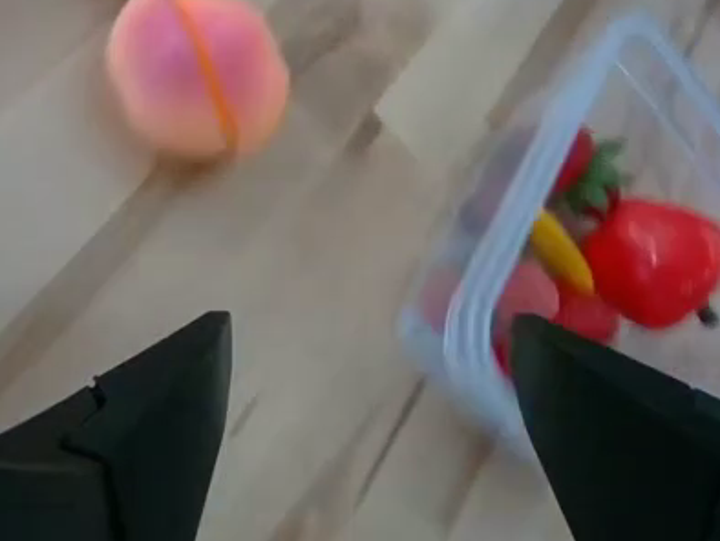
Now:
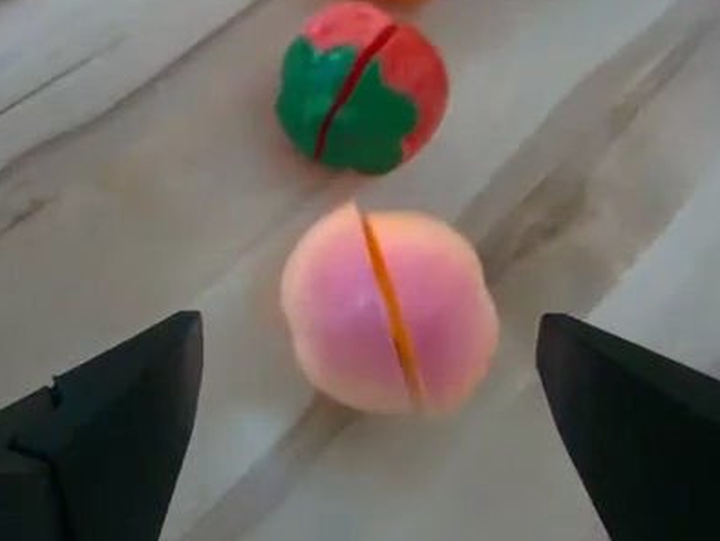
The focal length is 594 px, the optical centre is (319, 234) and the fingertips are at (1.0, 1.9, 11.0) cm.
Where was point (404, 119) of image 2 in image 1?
out of view
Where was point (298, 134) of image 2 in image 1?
out of view
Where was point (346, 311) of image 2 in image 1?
[162, 48]
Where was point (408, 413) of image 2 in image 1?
[223, 145]
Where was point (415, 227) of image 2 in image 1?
out of view
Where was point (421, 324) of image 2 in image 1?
[224, 54]
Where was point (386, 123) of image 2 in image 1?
out of view
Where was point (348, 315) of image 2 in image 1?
[164, 52]
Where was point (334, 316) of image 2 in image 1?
[152, 56]
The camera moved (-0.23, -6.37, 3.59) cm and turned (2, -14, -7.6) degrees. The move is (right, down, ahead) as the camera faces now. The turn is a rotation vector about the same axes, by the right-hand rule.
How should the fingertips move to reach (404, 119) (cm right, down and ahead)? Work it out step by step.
Same point in image 1: out of view, so can't triangulate
Depth by eye ≈ 14.5 cm
Right of the camera = (x - centre x) * depth / focal length = (404 - 319) * 14.5 / 594 = 2.1 cm
Down from the camera = (y - centre y) * depth / focal length = (119 - 234) * 14.5 / 594 = -2.8 cm
From the fingertips = (right, down, depth) - fingertips = (2.1, -2.8, 14.5) - (1.0, 1.9, 11.0) = (1.1, -4.7, 3.5) cm
Between the fingers? no
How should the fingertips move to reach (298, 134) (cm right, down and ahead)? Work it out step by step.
Same point in image 1: out of view, so can't triangulate
Depth by eye ≈ 15.2 cm
Right of the camera = (x - centre x) * depth / focal length = (298 - 319) * 15.2 / 594 = -0.5 cm
Down from the camera = (y - centre y) * depth / focal length = (134 - 234) * 15.2 / 594 = -2.6 cm
From the fingertips = (right, down, depth) - fingertips = (-0.5, -2.6, 15.2) - (1.0, 1.9, 11.0) = (-1.5, -4.5, 4.2) cm
Between the fingers? no
